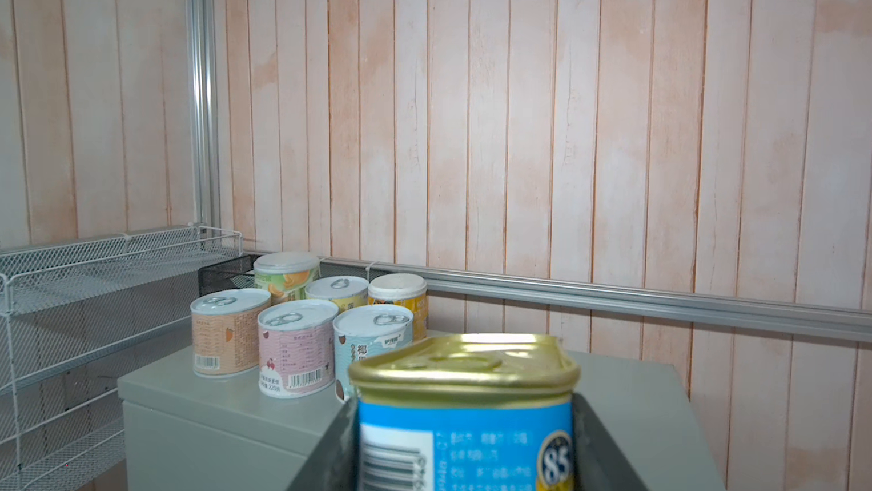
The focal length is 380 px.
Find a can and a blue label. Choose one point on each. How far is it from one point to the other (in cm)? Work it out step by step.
Can: at (465, 400), depth ≈ 6.9 cm
Blue label: at (465, 479), depth ≈ 6.7 cm
Offset in the image plane ≈ 1.2 cm
Depth offset = 6.9 - 6.7 = 0.2 cm
Distance = √(offset in the image plane² + depth offset²) = √(1.2² + 0.2²) = 1.2 cm
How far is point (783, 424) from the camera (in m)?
0.529
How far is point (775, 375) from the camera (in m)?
0.527
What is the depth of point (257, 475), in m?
0.328
